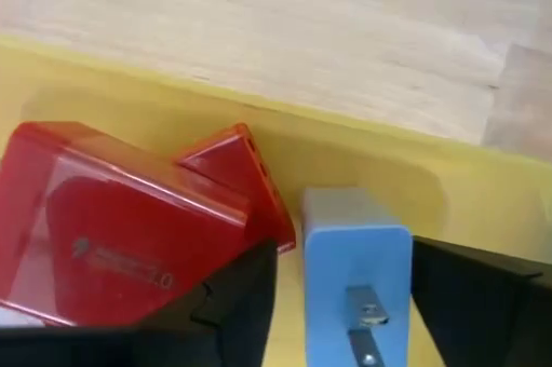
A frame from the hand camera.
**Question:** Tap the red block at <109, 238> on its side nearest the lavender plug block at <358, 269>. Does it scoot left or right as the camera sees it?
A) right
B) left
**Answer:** B

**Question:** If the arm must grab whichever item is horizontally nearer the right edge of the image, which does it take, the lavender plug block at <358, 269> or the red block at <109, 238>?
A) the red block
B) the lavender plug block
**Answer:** B

